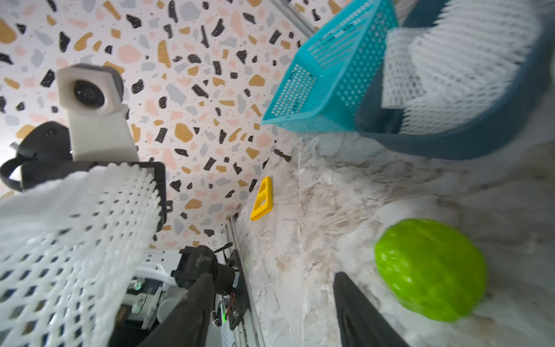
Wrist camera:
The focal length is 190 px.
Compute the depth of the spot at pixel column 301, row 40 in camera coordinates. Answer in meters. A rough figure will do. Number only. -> 0.74
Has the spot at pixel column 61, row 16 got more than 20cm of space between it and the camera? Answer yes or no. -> yes
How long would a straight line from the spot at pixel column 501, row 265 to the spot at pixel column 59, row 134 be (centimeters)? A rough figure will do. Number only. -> 44
